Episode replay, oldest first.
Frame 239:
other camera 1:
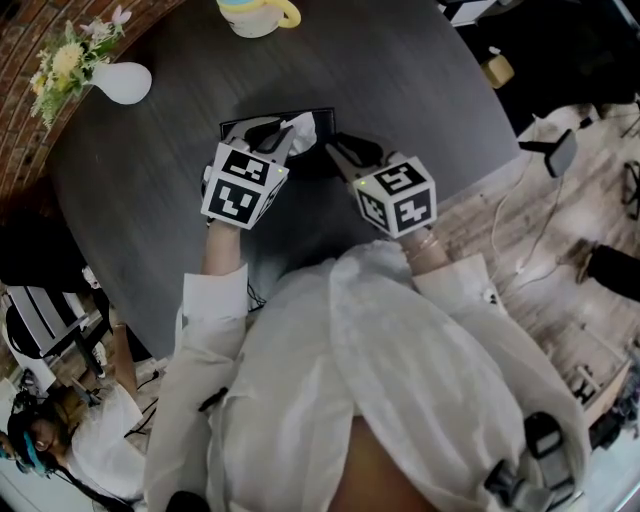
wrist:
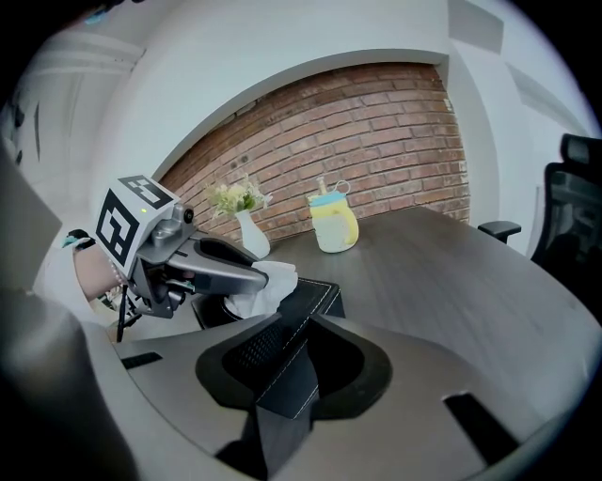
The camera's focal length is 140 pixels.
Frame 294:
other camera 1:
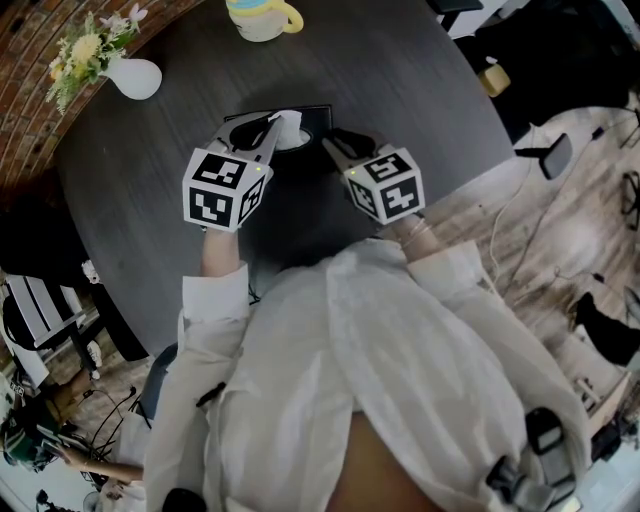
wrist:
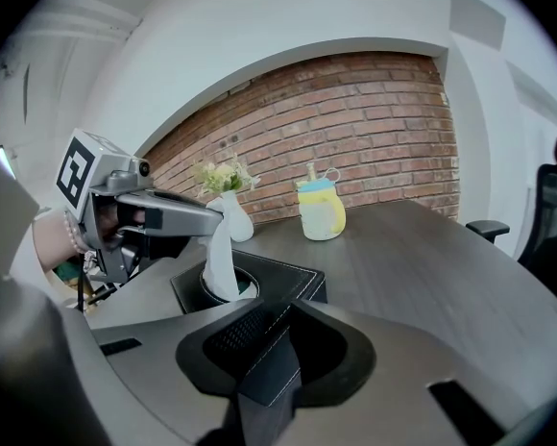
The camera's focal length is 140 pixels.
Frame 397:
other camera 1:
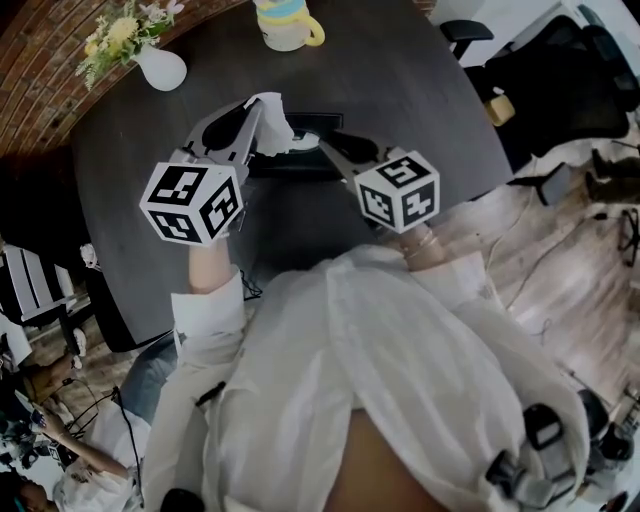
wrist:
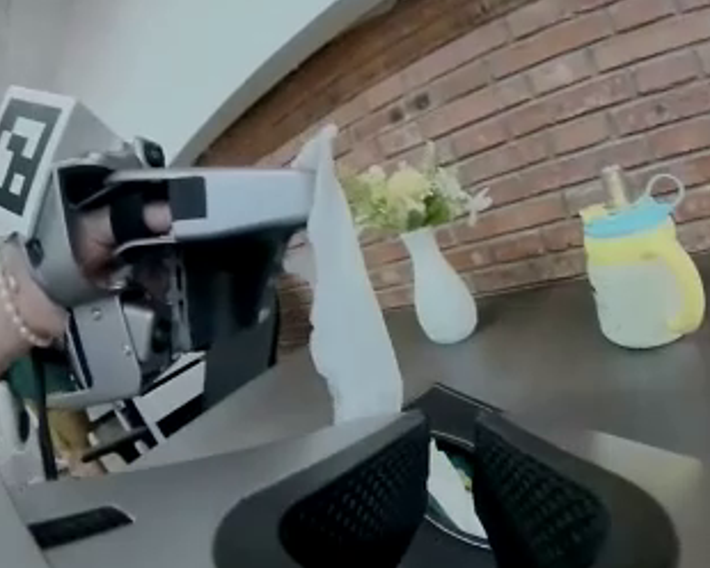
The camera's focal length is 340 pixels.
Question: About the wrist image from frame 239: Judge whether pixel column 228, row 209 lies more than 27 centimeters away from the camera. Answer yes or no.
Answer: yes

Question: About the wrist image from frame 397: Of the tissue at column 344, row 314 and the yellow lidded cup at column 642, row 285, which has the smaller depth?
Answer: Closer: the tissue

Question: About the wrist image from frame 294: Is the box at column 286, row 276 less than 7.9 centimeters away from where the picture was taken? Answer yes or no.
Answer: no

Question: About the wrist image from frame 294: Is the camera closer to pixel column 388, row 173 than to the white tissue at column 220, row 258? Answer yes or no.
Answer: no

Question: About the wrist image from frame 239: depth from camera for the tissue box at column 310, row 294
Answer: I'd say 14.2 centimeters.

